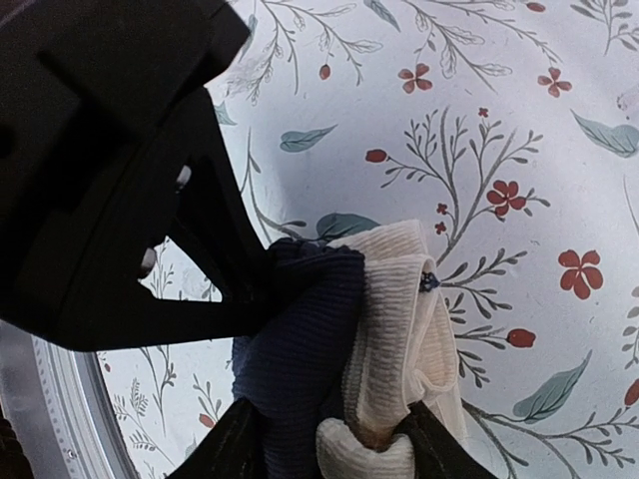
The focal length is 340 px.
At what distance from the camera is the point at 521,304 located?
0.10m

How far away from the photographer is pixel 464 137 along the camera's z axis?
11.0 centimetres

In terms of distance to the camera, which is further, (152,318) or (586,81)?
(586,81)

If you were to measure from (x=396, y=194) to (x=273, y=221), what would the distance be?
0.05 metres

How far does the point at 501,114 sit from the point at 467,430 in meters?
0.11

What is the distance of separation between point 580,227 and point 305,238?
0.10m

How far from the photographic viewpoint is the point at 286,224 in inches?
5.48

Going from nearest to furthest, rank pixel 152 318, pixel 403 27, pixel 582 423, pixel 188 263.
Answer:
1. pixel 152 318
2. pixel 582 423
3. pixel 403 27
4. pixel 188 263

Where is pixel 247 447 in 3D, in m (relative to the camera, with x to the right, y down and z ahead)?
(-0.018, 0.052, 0.071)

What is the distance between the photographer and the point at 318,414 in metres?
0.09

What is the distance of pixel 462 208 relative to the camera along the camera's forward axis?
0.11m

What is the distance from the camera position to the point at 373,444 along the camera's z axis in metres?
0.08

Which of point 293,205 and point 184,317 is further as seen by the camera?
point 293,205

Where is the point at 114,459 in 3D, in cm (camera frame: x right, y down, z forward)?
(-16.7, 18.0, 19.9)

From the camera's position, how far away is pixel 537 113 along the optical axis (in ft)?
0.32

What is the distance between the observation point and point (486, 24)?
0.355 feet

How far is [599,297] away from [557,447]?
5.3 centimetres

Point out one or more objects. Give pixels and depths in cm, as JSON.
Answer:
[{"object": "underwear", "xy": [300, 350], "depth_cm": 8.7}]
